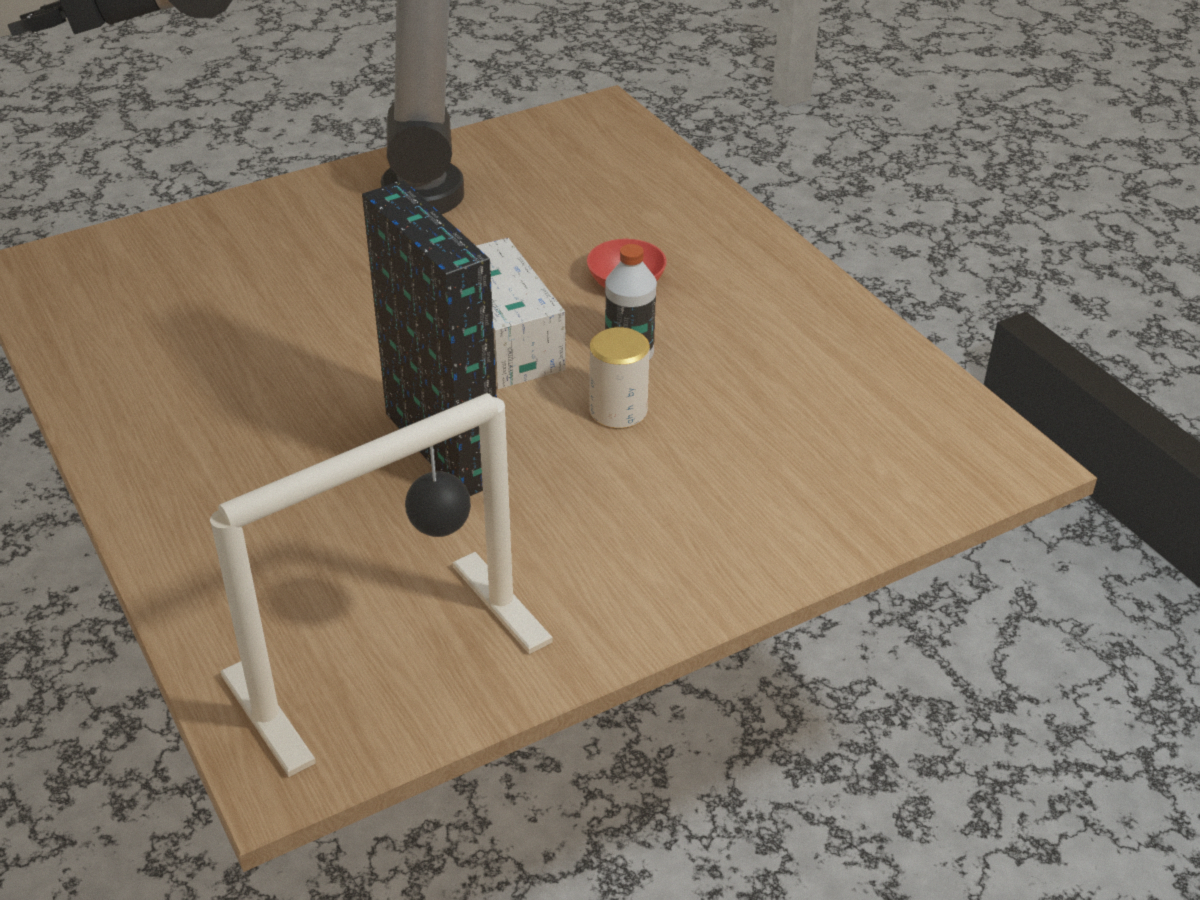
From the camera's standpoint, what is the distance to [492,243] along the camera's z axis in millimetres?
2087

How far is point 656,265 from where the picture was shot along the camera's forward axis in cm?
218.3

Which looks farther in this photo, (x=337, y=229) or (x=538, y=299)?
(x=337, y=229)

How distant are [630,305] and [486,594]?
1.546ft

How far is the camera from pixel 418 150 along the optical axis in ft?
7.373

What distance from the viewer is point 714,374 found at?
6.655 feet

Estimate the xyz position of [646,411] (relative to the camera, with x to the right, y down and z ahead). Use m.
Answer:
(0.059, -0.049, 1.954)

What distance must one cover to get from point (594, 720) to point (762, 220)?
0.986 meters

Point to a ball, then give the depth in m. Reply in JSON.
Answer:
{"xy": [437, 504], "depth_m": 1.524}

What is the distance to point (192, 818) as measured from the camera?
2605 millimetres

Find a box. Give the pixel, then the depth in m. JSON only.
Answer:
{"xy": [430, 320], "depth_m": 1.712}

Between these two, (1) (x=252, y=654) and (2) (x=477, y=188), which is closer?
(1) (x=252, y=654)

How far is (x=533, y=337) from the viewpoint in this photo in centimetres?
197.3

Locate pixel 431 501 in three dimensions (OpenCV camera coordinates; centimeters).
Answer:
(-16.8, 5.1, 152.4)

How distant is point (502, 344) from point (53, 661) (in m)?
1.385

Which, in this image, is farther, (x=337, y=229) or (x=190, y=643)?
(x=337, y=229)

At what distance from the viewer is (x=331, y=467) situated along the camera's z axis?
1433 millimetres

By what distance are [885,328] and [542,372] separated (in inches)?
18.98

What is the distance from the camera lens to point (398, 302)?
5.826 feet
